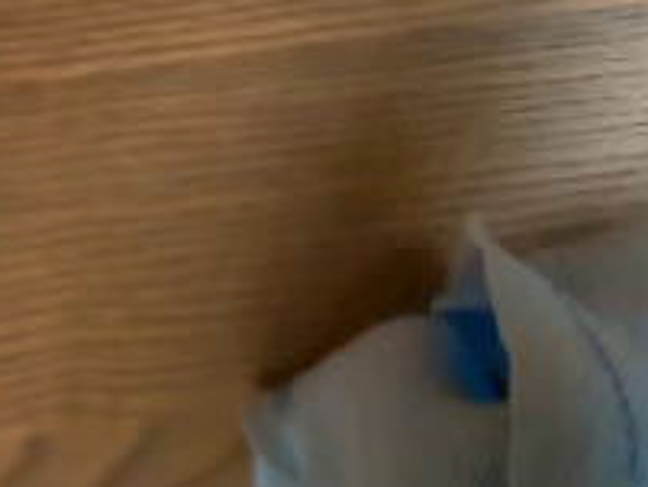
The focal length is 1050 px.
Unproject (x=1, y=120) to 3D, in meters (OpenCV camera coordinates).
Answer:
(-0.079, -0.031, 0.295)

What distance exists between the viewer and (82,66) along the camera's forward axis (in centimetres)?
29.0

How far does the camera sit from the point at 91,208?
0.959 feet

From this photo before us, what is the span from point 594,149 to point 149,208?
0.115 m

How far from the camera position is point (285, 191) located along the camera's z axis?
0.923 ft

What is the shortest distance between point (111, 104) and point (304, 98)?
49 mm

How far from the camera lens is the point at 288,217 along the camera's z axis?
11.09 inches

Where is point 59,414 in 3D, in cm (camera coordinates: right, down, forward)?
(-6.5, 4.4, 29.9)

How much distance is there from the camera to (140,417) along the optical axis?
294 millimetres

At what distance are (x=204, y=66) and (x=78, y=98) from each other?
0.108ft

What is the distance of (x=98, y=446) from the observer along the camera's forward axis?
29.7 cm

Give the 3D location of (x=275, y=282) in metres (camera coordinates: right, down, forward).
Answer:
(-0.011, 0.010, 0.284)

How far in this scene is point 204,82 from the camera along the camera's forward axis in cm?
28.4

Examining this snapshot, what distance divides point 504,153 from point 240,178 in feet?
0.223

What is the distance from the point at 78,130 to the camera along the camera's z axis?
291 millimetres

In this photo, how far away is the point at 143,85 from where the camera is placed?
11.29 inches

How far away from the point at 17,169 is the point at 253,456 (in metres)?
0.095
